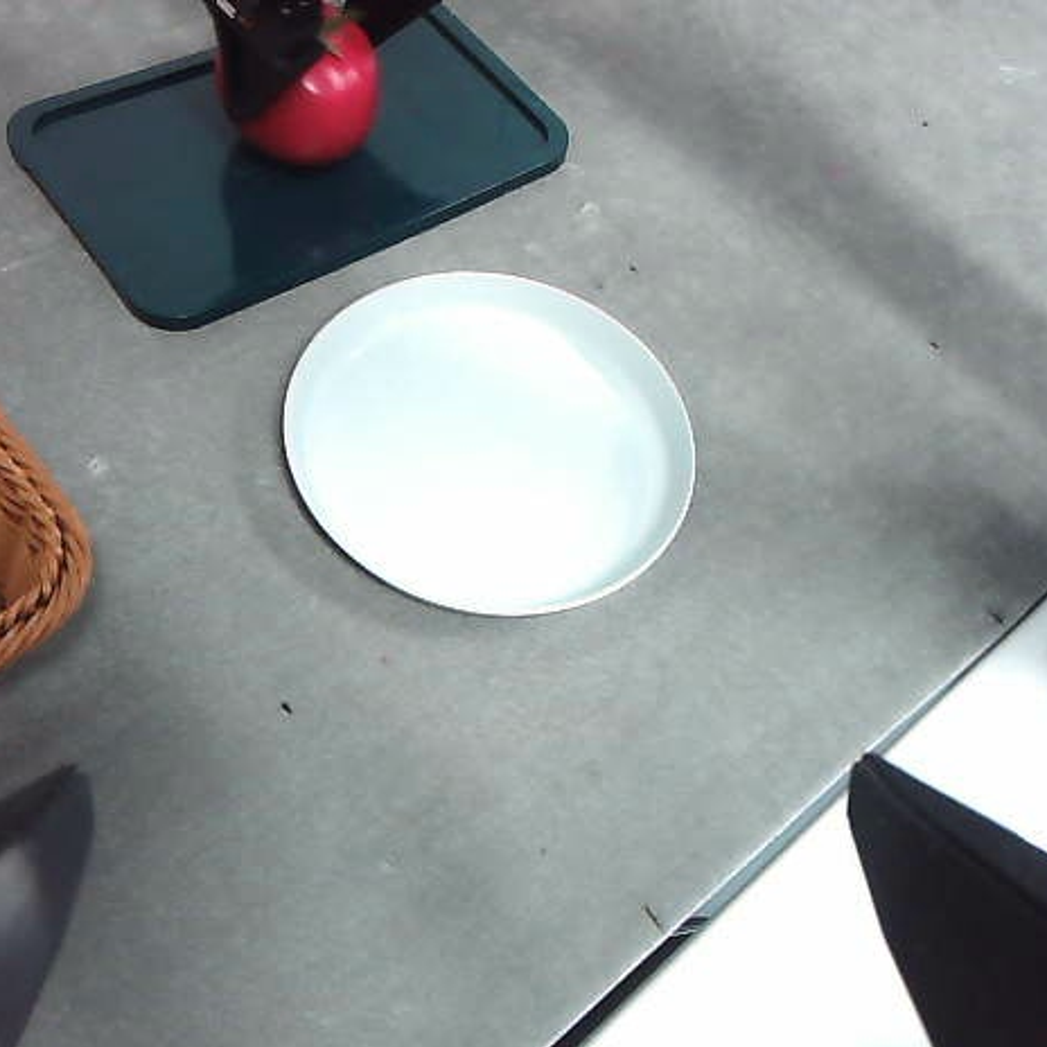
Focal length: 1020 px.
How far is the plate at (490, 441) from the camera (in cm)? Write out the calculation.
True size: about 18.6 cm
Edge pixels: (285, 444), (693, 444)
Size in the image = 693 - 285 = 408 px
Depth = focal length * true size / size in the image = 1020 * 18.6 / 408 = 46.5 cm
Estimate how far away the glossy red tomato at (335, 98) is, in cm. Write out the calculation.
True size: about 6.9 cm
Edge pixels: (278, 157), (376, 57)
Size in the image = sqrt((376 - 278)^2 + (157 - 57)^2) = 140 px
Depth = focal length * true size / size in the image = 1020 * 6.9 / 140 = 50.3 cm
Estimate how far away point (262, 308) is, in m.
0.496
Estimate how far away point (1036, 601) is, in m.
0.480
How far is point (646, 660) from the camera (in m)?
0.434
